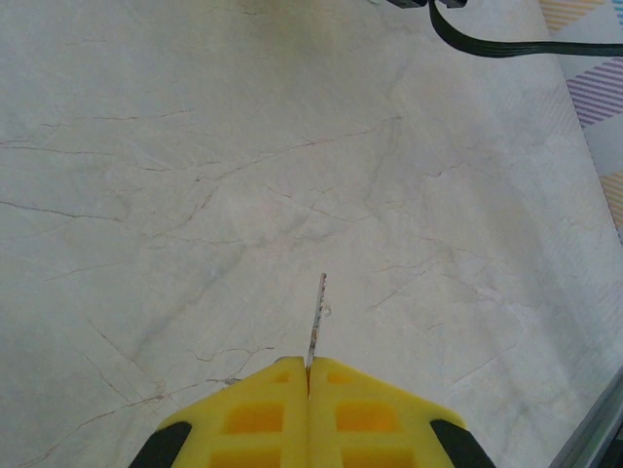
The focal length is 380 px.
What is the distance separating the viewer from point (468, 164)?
328 mm

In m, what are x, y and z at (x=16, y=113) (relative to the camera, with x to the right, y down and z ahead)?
(-0.102, -0.043, 0.133)

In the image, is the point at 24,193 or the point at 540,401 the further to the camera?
the point at 540,401

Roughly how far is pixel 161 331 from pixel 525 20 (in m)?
0.642

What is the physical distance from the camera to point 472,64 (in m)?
0.388

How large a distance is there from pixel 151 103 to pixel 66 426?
0.126 metres

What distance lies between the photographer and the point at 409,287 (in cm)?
24.0

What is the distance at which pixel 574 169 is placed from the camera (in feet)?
1.685

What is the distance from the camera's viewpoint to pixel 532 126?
454mm

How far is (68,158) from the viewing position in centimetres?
14.0

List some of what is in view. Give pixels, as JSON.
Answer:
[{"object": "thin key", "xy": [316, 317]}]

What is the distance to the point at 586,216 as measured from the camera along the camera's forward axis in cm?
49.6

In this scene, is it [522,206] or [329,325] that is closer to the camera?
[329,325]

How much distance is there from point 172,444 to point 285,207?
0.146 meters

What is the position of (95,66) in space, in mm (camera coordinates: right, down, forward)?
(-85, -68, 154)

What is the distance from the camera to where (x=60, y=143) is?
0.139m

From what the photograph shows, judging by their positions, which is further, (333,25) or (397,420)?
(333,25)

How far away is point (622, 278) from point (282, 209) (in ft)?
1.851
